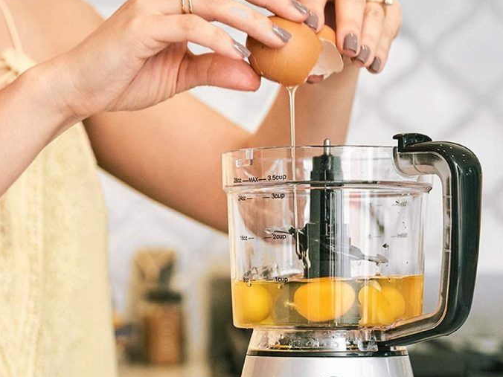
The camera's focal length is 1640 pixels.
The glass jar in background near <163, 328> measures 0.07 metres across.
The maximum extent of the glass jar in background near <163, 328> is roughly 0.12 metres.
